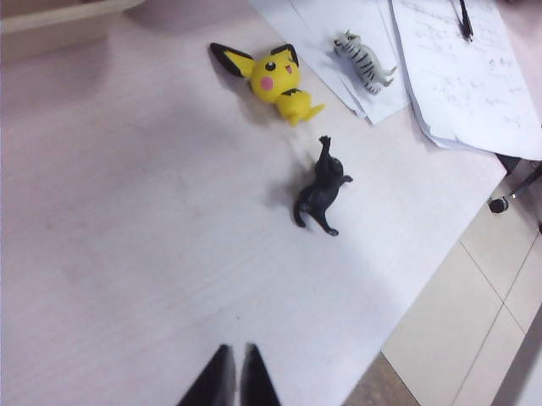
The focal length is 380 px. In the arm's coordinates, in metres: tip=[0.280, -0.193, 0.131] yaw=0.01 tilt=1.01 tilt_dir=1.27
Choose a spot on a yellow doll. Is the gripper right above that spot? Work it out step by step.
Yellow doll: pixel (275, 78)
Where the gripper would land: (157, 366)
Gap right in the image ≈ 0.042 m
Gap up in the image ≈ 0.171 m
Image right, in the arm's axes = (cos(yaw), sin(yaw)) = (cos(0.01), sin(0.01)) = (1.000, 0.010)
Image up, in the arm's axes = (-sin(yaw), cos(yaw)) = (-0.010, 1.000)
Move = gap right × image right + gap up × image up = 0.042 × (1.000, 0.010) + 0.171 × (-0.010, 1.000) = (0.040, 0.171) m
Goal = tip + move = (0.280, -0.193) + (0.040, 0.171) = (0.320, -0.022) m
Length of the move = √(0.040² + 0.171²) = 0.176 m
Lined up (within 0.02 m)? 0.176 ≥ 0.02, so no
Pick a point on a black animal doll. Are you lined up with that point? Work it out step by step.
Black animal doll: pixel (322, 190)
Where the gripper would land: (157, 366)
Gap right in the image ≈ 0.080 m
Gap up in the image ≈ 0.103 m
Image right, in the arm's axes = (cos(yaw), sin(yaw)) = (cos(0.01), sin(0.01)) = (1.000, 0.010)
Image up, in the arm's axes = (-sin(yaw), cos(yaw)) = (-0.010, 1.000)
Move = gap right × image right + gap up × image up = 0.080 × (1.000, 0.010) + 0.103 × (-0.010, 1.000) = (0.079, 0.104) m
Goal = tip + move = (0.280, -0.193) + (0.079, 0.104) = (0.359, -0.089) m
Length of the move = √(0.079² + 0.104²) = 0.131 m
Lined up (within 0.02 m)? 0.131 ≥ 0.02, so no
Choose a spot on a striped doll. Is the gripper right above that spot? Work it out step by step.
Striped doll: pixel (364, 62)
Where the gripper would land: (157, 366)
Gap right in the image ≈ 0.123 m
Gap up in the image ≈ 0.230 m
Image right, in the arm's axes = (cos(yaw), sin(yaw)) = (cos(0.01), sin(0.01)) = (1.000, 0.010)
Image up, in the arm's axes = (-sin(yaw), cos(yaw)) = (-0.010, 1.000)
Move = gap right × image right + gap up × image up = 0.123 × (1.000, 0.010) + 0.230 × (-0.010, 1.000) = (0.121, 0.231) m
Goal = tip + move = (0.280, -0.193) + (0.121, 0.231) = (0.401, 0.038) m
Length of the move = √(0.121² + 0.231²) = 0.261 m
Lined up (within 0.02 m)? 0.261 ≥ 0.02, so no
